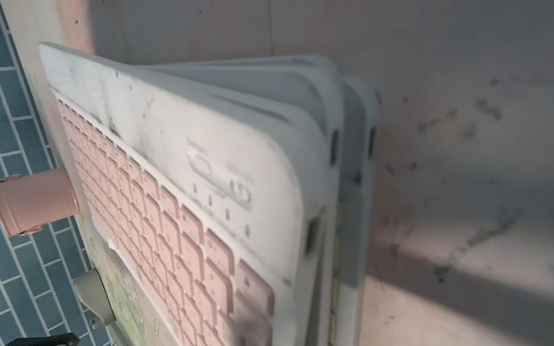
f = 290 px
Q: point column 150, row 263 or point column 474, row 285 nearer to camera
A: Point column 474, row 285.
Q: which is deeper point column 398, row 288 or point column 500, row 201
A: I think point column 398, row 288.
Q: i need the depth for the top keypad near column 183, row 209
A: The camera is 3.9 inches from the top keypad near column 183, row 209.
